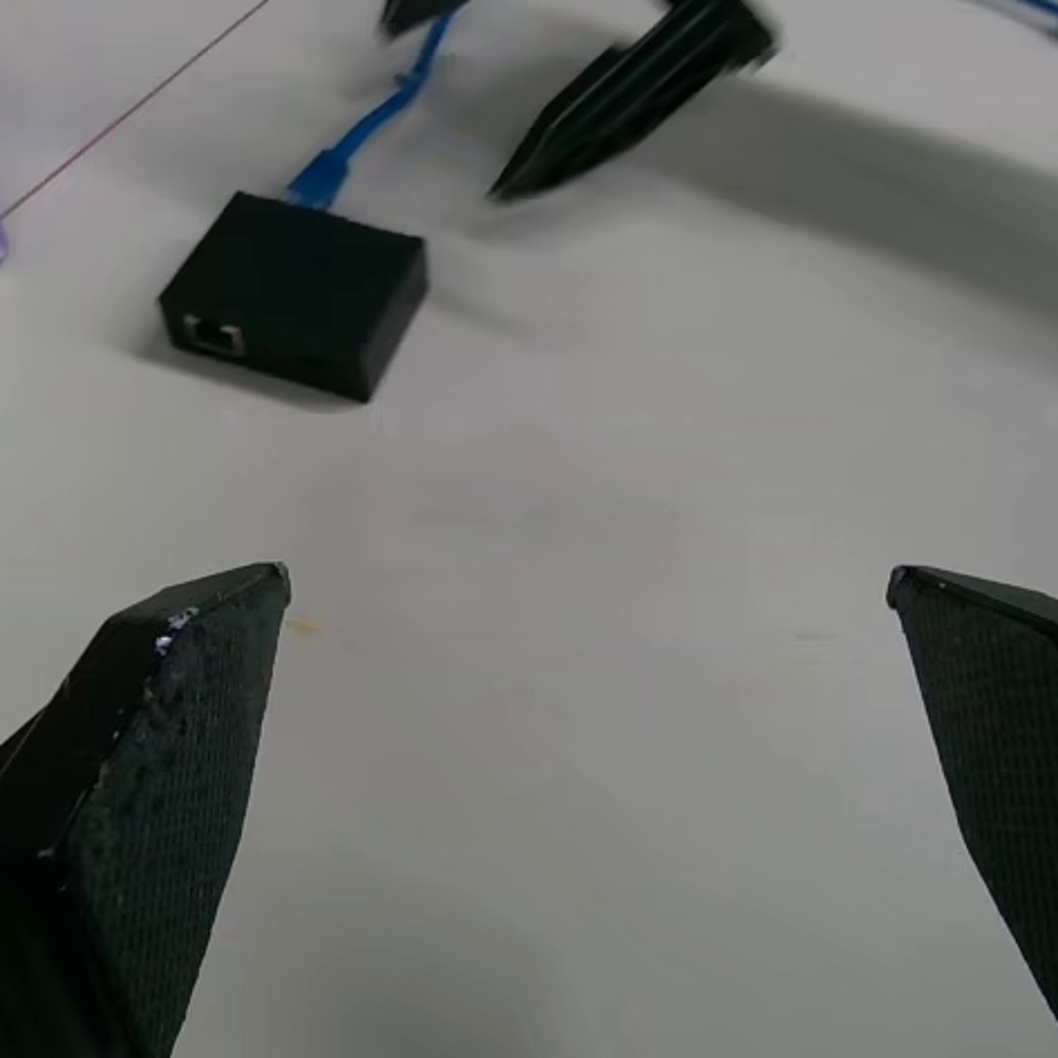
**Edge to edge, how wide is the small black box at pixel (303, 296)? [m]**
0.058

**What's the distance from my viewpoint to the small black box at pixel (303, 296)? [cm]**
22.0

